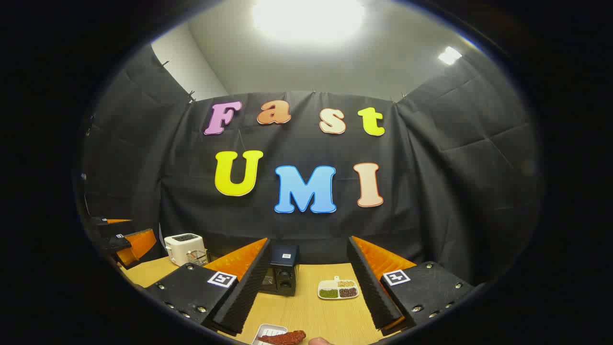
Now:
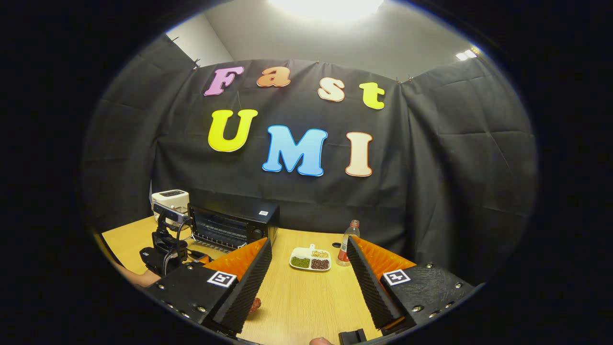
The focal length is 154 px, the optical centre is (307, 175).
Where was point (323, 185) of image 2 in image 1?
[337, 220]
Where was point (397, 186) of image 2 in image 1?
[409, 208]
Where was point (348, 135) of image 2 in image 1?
[355, 167]
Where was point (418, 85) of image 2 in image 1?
[413, 102]
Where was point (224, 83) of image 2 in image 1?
[223, 121]
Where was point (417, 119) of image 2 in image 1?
[418, 138]
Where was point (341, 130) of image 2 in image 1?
[347, 163]
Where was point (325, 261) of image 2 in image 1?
[353, 289]
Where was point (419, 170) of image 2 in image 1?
[428, 189]
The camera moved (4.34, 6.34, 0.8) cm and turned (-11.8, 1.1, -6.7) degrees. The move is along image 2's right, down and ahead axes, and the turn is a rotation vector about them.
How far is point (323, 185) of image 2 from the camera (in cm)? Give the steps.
Match in image 1: (337, 220)
Lens distortion: too large to triangulate
Depth ≈ 83.3 cm
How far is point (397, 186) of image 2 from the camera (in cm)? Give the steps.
Match in image 1: (409, 208)
Lens distortion: too large to triangulate
Depth ≈ 83.8 cm
